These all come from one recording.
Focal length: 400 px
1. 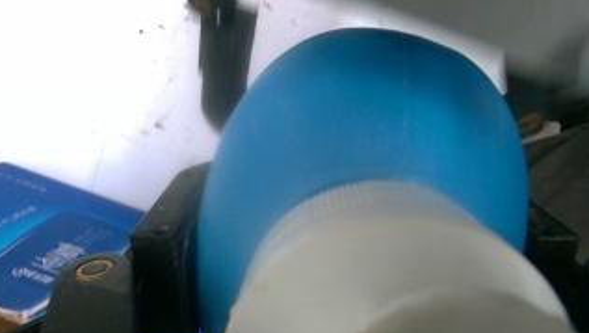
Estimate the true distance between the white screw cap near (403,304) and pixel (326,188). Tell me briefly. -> Close to 3.1 centimetres.
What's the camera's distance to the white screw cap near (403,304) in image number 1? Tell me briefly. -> 5.0 centimetres from the camera.
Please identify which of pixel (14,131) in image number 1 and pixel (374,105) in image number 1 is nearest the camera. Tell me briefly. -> Going with pixel (374,105) in image number 1.
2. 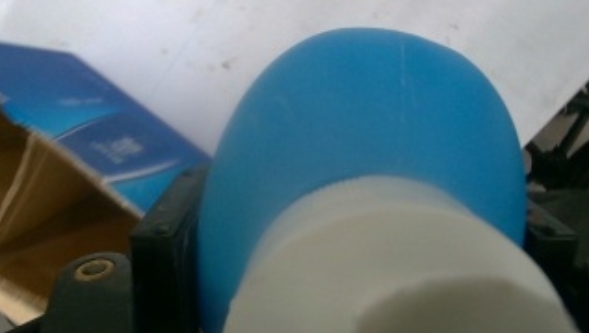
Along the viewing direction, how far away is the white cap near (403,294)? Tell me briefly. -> Its depth is about 5.4 centimetres.
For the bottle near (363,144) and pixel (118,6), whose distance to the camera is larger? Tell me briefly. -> Pixel (118,6) sits farther back.
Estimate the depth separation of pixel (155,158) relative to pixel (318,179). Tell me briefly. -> Roughly 21.7 centimetres farther from the camera.
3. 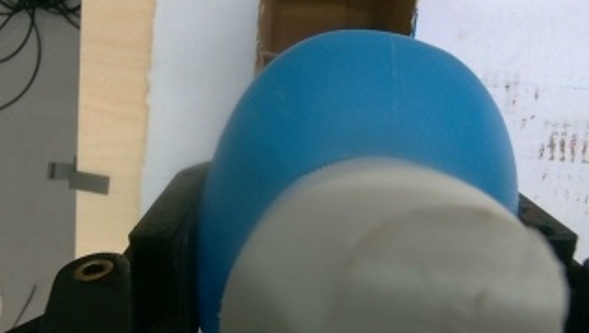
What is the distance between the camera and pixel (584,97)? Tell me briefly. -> Approximately 41.8 centimetres.
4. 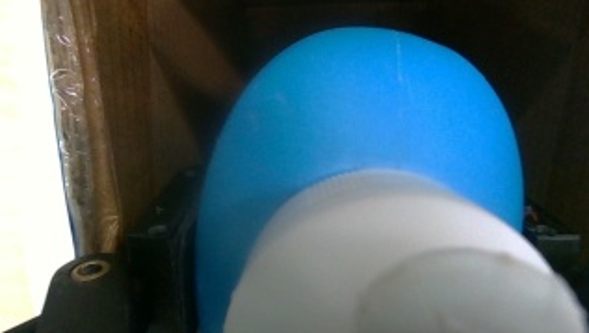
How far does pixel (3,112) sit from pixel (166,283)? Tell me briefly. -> My estimate is 24.2 centimetres.
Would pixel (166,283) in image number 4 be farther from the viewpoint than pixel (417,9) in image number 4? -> no
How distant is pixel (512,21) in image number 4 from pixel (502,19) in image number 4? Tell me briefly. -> It's about 0.7 centimetres.
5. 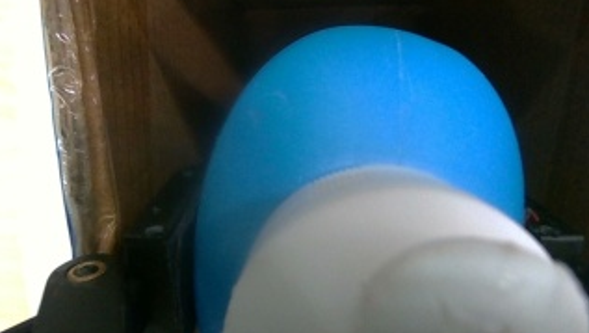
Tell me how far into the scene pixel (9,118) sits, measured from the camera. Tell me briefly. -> 24.7 centimetres from the camera.
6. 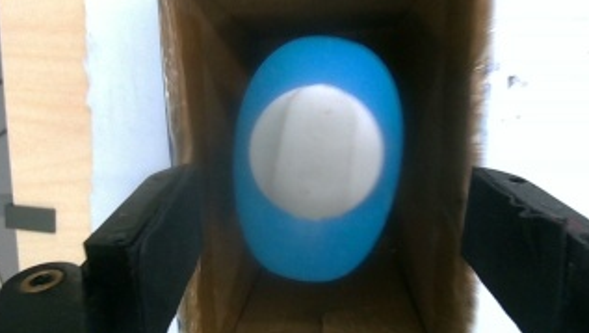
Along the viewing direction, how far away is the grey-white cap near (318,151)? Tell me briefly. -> About 10.7 centimetres from the camera.
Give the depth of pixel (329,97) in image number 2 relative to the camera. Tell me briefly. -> Estimated at 8.8 centimetres.
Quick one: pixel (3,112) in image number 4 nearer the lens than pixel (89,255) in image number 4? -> no
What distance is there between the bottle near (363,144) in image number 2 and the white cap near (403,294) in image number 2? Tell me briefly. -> Just about 3.5 centimetres.
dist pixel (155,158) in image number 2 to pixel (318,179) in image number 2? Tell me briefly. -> About 24.3 centimetres.
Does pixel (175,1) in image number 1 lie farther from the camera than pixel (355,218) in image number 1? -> yes
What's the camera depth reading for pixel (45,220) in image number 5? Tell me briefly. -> 25.4 centimetres.
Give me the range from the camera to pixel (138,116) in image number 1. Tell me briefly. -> The depth is 33.9 centimetres.
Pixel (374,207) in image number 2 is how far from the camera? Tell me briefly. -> 6.6 centimetres from the camera.
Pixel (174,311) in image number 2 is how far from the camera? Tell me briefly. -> Looks like 8.9 centimetres.
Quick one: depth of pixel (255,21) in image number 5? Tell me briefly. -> I'd estimate 22.6 centimetres.
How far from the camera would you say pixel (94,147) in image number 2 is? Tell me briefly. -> Estimated at 25.2 centimetres.
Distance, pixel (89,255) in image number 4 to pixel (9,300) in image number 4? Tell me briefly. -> ~27.2 centimetres
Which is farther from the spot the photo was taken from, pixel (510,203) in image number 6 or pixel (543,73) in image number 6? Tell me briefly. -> That would be pixel (543,73) in image number 6.
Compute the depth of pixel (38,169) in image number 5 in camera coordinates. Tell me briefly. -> Estimated at 24.7 centimetres.
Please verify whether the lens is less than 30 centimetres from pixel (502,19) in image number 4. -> yes
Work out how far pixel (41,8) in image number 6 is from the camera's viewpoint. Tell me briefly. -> About 31.3 centimetres from the camera.
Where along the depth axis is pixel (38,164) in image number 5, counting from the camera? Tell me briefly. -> About 24.6 centimetres.
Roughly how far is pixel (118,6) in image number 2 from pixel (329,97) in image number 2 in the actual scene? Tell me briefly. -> Around 34.7 centimetres, point to point.
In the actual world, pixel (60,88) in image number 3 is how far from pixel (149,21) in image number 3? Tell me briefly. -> They're about 82.4 centimetres apart.
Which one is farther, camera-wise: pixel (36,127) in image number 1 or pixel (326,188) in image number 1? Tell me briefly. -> Pixel (36,127) in image number 1 sits farther back.
